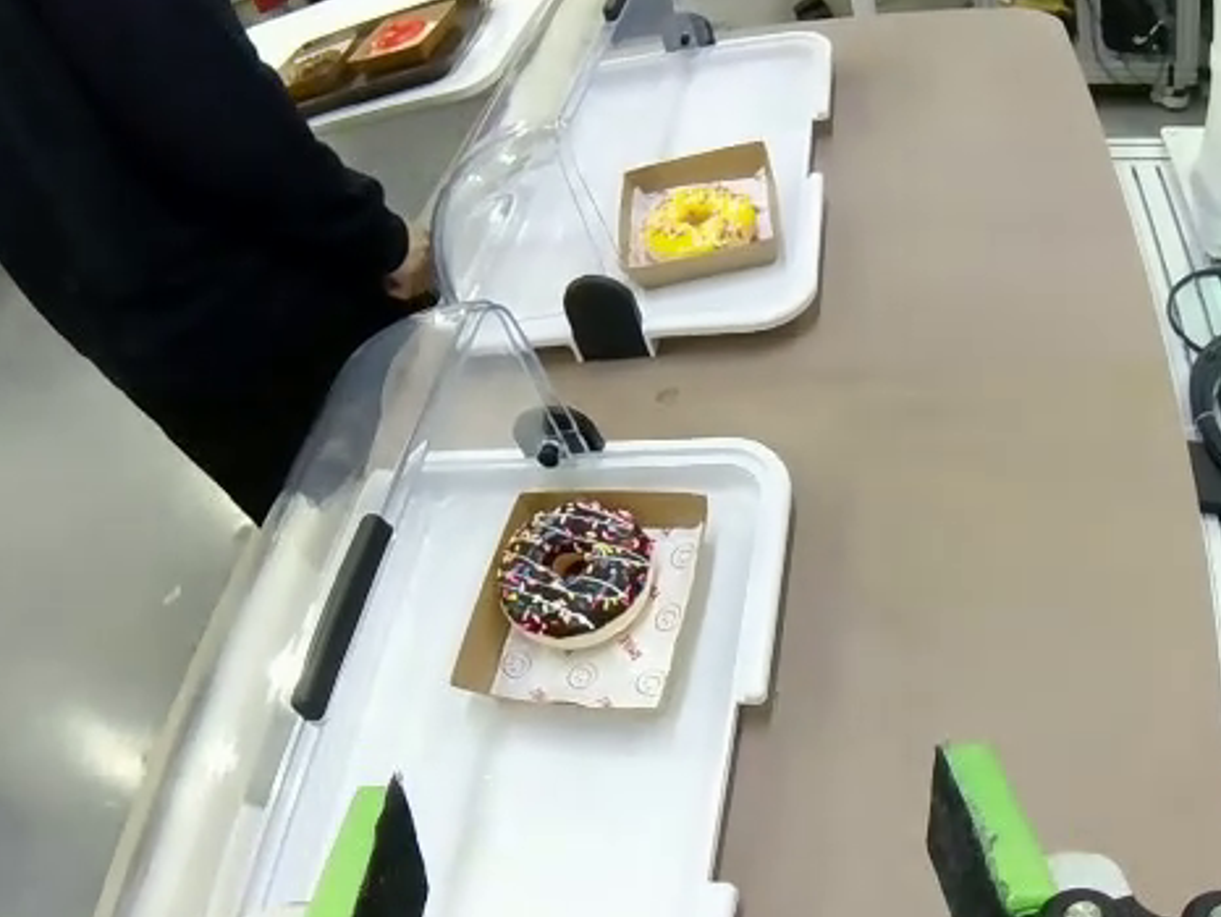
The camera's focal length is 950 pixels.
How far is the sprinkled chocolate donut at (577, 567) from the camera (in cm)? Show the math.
Real span ≈ 9.0 cm
Opposite edges: (499, 573), (648, 573)
Span in pixels = 648 - 499 = 149 px
Distance = focal length * real span / span in pixels = 950 * 9.0 / 149 = 57.4 cm
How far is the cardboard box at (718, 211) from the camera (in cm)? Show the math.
Real span ≈ 13.8 cm
Opposite edges: (619, 232), (778, 199)
Span in pixels = sqrt((778 - 619)^2 + (232 - 199)^2) = 162 px
Distance = focal length * real span / span in pixels = 950 * 13.8 / 162 = 80.9 cm
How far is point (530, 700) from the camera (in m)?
0.533
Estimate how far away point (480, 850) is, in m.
0.493
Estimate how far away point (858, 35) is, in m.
0.938
